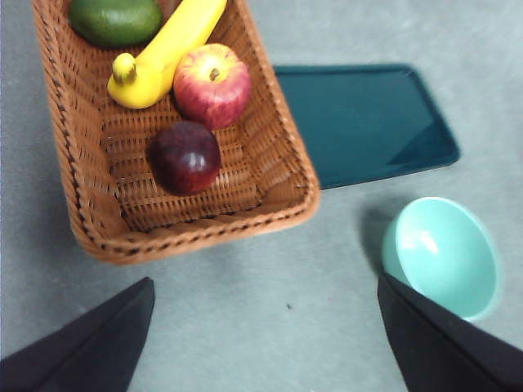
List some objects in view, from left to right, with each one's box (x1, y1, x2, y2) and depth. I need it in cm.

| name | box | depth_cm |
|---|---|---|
| brown wicker basket | [33, 0, 320, 265] | 35.9 |
| green avocado | [68, 0, 163, 48] | 33.7 |
| yellow banana | [107, 0, 226, 109] | 30.2 |
| red apple | [146, 121, 221, 196] | 28.8 |
| red apple | [173, 43, 251, 130] | 31.8 |
| dark green tray | [275, 65, 460, 189] | 45.8 |
| mint green cup | [382, 197, 502, 321] | 42.7 |

